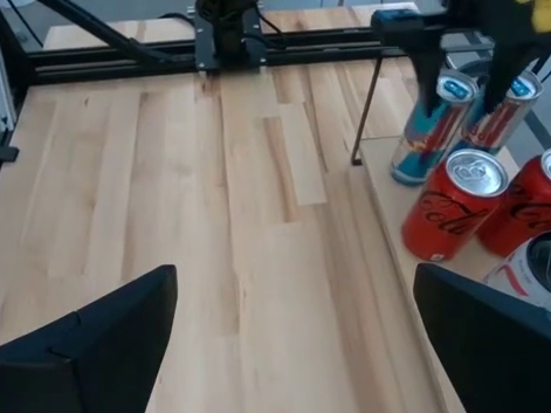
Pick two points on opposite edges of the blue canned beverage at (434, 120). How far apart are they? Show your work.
Physical size ≈ 13.9 cm
Edge pixels: (403, 183), (459, 72)
Apparent size = sqrt((459 - 403)^2 + (183 - 72)^2) = 124 px
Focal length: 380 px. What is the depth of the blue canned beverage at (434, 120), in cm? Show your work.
Distance from the camera = focal length * physical size / apparent size = 380 * 13.9 / 124 = 42.6 cm
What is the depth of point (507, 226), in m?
0.387
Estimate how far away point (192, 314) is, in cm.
43.7
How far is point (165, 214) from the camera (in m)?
0.513
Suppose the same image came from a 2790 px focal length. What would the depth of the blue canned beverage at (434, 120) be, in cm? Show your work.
Distance from the camera = focal length * physical size / apparent size = 2790 * 13.9 / 124 = 312.8 cm
